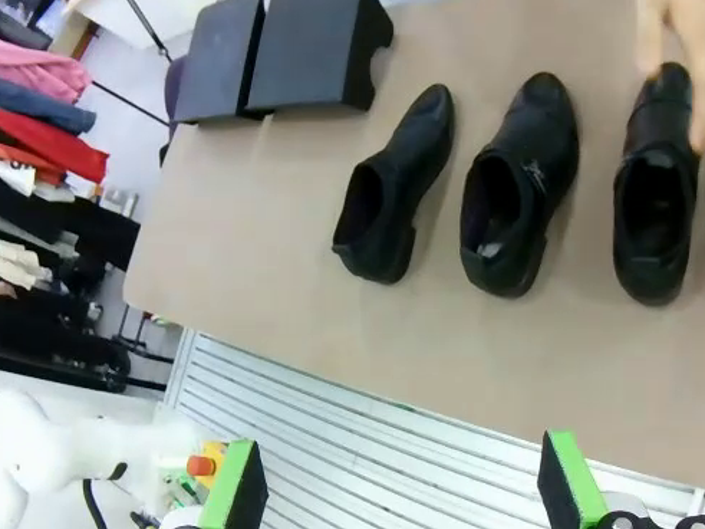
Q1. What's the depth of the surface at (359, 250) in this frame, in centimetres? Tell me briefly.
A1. The distance between the lens and the surface at (359, 250) is 57.2 cm.

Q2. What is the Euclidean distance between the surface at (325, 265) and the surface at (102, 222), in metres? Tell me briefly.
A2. Between the surface at (325, 265) and the surface at (102, 222), the distance is 1.641 m.

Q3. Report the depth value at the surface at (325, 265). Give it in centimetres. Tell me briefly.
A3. The camera sees the surface at (325, 265) at a depth of 71.7 cm.

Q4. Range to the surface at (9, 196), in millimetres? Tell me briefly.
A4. Measured from the camera, the surface at (9, 196) is 1653 mm away.

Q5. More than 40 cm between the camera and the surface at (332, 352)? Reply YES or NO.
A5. YES

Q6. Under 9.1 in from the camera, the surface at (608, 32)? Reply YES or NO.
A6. NO

